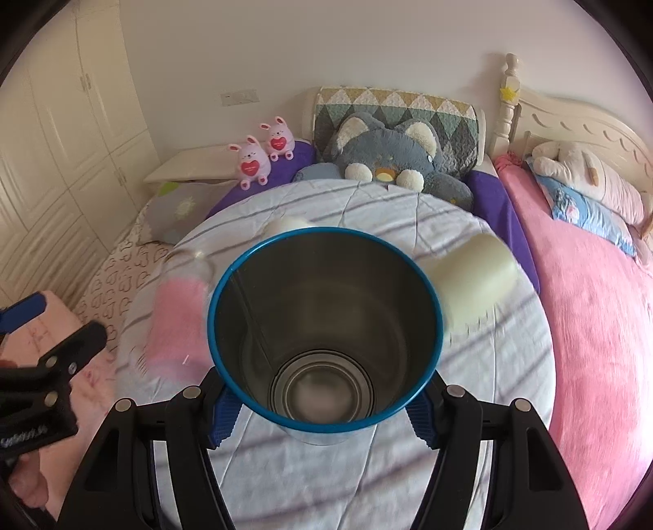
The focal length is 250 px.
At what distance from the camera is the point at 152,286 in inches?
11.88

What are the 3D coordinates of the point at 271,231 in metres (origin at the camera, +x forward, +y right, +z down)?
(0.254, -0.052, -0.050)

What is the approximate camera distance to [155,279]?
31.1 centimetres

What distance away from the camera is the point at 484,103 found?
0.696 metres

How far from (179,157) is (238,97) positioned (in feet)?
2.007

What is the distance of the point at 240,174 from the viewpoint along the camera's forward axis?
69.9 cm

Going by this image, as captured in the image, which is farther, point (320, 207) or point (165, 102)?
point (165, 102)

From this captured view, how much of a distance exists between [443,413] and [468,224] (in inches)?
13.60

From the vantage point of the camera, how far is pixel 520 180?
2.282 feet

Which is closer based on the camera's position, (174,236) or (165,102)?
(174,236)

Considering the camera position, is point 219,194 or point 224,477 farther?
point 219,194

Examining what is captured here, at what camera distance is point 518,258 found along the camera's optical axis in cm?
46.4

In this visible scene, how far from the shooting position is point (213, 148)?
1.331 m

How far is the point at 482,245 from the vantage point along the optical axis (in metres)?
0.211

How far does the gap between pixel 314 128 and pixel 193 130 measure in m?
0.977

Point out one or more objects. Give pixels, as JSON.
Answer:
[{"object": "pink bed", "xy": [592, 326]}]

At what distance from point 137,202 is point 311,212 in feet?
6.110

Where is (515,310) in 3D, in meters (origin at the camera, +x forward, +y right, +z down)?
(0.235, 0.232, 0.036)
